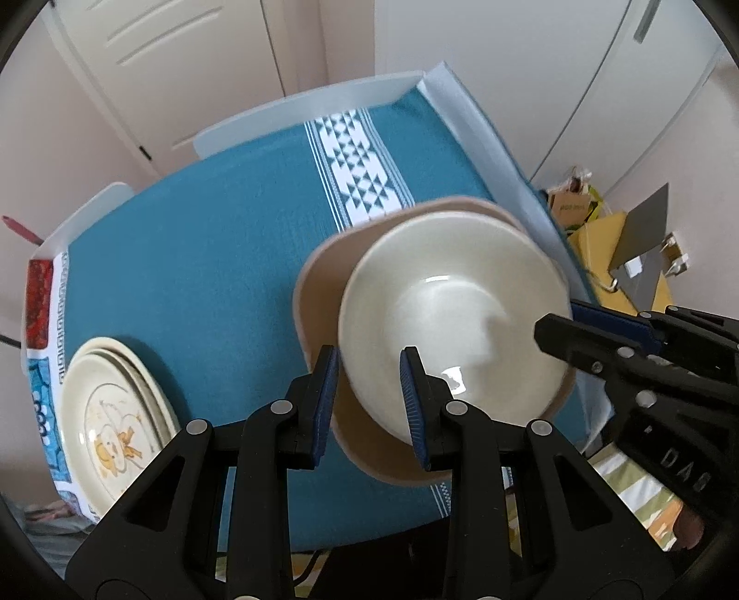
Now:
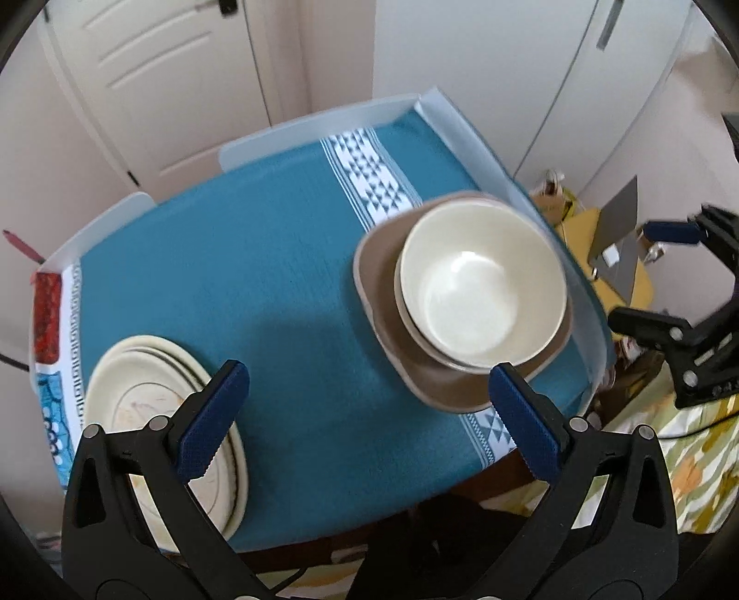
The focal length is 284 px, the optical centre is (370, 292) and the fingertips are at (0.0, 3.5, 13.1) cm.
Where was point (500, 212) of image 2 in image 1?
[489, 228]
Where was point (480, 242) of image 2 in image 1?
[464, 263]
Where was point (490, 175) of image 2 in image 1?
[499, 171]
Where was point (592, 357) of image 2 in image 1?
[594, 405]
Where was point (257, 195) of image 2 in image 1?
[230, 184]
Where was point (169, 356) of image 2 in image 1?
[124, 360]
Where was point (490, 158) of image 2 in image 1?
[500, 151]
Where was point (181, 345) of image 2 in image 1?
[139, 347]
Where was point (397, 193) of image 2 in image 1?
[384, 187]
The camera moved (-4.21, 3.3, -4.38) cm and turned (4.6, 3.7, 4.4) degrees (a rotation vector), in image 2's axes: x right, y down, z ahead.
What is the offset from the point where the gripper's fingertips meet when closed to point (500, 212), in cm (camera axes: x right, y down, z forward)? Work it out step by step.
In image 1: (489, 228)
Lens distortion: too large to triangulate
Estimated depth ~ 21.8 cm
Right of the camera ~ 11.1 cm
Down from the camera ~ -6.9 cm
Offset = (right, down, depth) - fingertips = (11.1, -6.9, 21.8) - (0.0, 3.5, 13.1) = (11.1, -10.4, 8.7) cm
Is that point where the fingertips would close? no
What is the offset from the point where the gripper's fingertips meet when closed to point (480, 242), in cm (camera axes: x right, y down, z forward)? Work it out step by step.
In image 1: (464, 263)
Lens distortion: small
Corrected for the turn = (464, 263) rotated by (-4.6, -3.7, -4.4) degrees = (442, 280)
Disparity in x = 442 - 480 = -38 px
Pixels from centre = 442 - 370 = 72 px
Depth = (focal length * move right - pixels from centre * move ahead) / disparity = (284 * (-4.21) - 72 * (-4.38)) / (-38) = (-1195.64 - (-315.36)) / (-38) = -880.28 / (-38) = 23.2 cm
Right of the camera ~ 9.6 cm
Down from the camera ~ -4.4 cm
Offset = (right, down, depth) - fingertips = (9.6, -4.4, 23.2) - (0.0, 3.5, 13.1) = (9.6, -7.9, 10.1) cm
Is that point where the fingertips would close? no
